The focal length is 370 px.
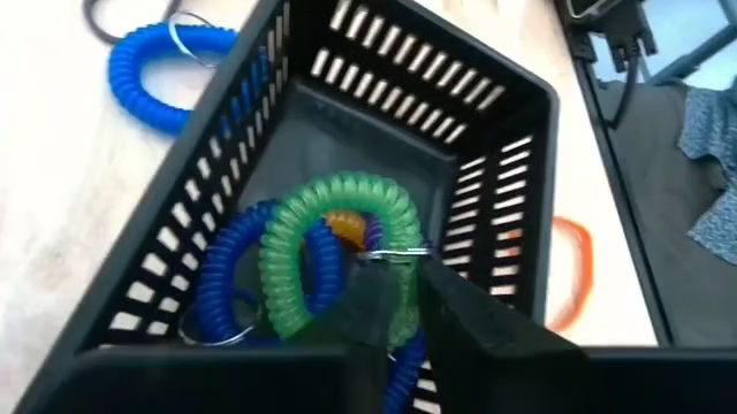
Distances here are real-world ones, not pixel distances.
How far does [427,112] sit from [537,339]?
0.413 feet

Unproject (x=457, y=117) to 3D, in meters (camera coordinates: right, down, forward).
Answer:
(0.039, -0.041, 0.167)

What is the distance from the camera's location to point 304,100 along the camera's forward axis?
163mm

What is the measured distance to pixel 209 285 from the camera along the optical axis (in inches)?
4.48

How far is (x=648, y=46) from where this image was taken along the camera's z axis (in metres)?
0.23

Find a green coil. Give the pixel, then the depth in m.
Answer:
(333, 247), 0.121 m

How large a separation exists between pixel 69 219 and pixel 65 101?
43 mm

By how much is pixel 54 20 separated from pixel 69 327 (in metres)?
0.12

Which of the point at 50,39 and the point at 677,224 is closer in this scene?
the point at 50,39

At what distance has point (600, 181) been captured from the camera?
0.752 feet

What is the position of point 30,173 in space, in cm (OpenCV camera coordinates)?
(-10.9, -1.2, 11.8)

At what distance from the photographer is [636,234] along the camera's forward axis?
0.748 feet

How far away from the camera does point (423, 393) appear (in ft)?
0.43

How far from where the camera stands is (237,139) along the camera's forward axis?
119 mm

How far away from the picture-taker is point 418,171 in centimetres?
17.6

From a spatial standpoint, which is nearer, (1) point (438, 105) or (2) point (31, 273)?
(2) point (31, 273)

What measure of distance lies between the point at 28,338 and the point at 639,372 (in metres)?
0.14

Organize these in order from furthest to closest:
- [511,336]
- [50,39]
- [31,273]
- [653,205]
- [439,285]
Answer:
[653,205] > [50,39] > [31,273] > [439,285] > [511,336]
